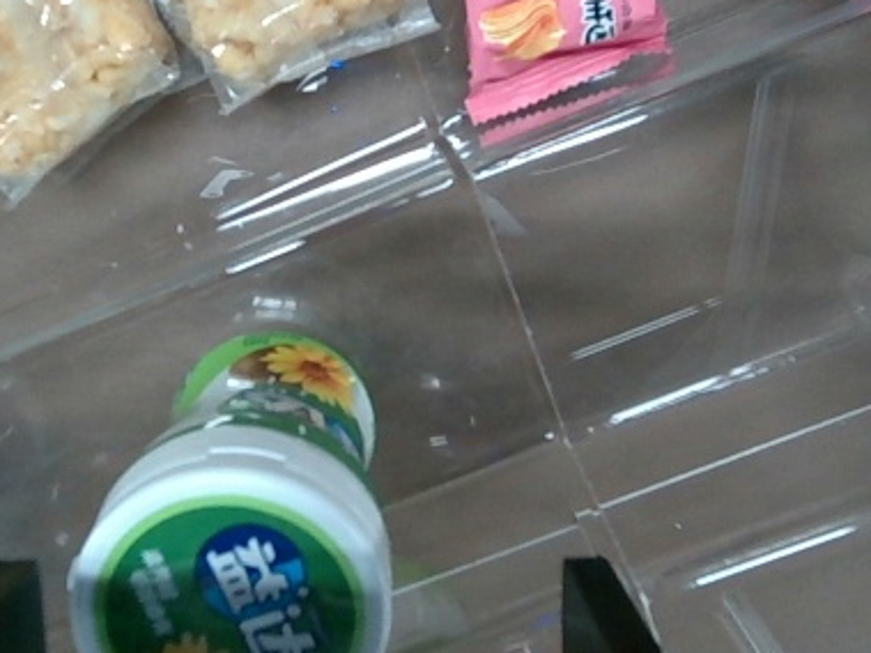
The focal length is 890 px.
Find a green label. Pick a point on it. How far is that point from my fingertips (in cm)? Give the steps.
Where the fingertips would meet: at (310, 568), depth ≈ 15.5 cm
Green label: at (230, 617), depth ≈ 14.9 cm
Forward = object depth − fingertip depth = 14.9 − 15.5 = -0.6 cm
Right of the fingertips ≈ -1.3 cm
Down from the fingertips ≈ 0.7 cm
Straight-line distance = √(forward² + right² + down²) = √((-0.6)² + (-1.3)² + 0.7²) = 1.6 cm
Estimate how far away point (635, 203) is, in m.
0.305
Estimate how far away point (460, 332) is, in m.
0.315
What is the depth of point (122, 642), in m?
0.150
